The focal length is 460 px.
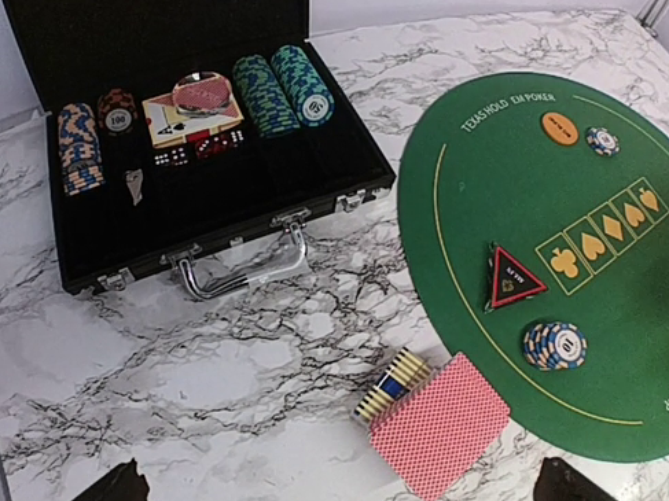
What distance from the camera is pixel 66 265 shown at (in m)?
0.33

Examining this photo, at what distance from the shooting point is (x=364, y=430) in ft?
1.09

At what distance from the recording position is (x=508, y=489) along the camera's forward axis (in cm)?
31.6

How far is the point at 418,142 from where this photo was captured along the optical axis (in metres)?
0.47

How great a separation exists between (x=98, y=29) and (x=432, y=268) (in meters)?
0.38

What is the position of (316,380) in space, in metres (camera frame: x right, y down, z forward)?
(-0.014, 0.100, 0.346)

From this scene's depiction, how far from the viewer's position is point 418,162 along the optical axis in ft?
1.49

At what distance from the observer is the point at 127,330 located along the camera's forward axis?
0.35 m

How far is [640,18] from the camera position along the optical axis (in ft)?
2.46

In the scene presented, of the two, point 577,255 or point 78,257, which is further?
point 577,255

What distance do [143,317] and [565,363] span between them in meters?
0.35

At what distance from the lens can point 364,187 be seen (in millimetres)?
395

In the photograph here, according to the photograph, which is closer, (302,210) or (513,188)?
(302,210)

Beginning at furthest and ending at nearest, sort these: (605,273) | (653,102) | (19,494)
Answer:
(653,102) → (605,273) → (19,494)

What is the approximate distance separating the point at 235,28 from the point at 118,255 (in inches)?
10.21

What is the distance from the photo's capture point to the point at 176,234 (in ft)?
1.22

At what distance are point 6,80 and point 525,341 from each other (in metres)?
0.59

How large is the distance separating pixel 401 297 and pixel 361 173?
11.7cm

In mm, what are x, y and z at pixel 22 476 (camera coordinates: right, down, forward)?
(-247, 179, 280)

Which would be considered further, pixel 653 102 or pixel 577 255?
pixel 653 102

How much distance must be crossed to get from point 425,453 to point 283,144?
0.29 meters

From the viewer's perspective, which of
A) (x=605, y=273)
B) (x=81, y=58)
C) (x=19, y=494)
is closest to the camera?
(x=19, y=494)

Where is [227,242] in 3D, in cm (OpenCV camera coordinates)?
(-8.9, -0.7, 38.0)
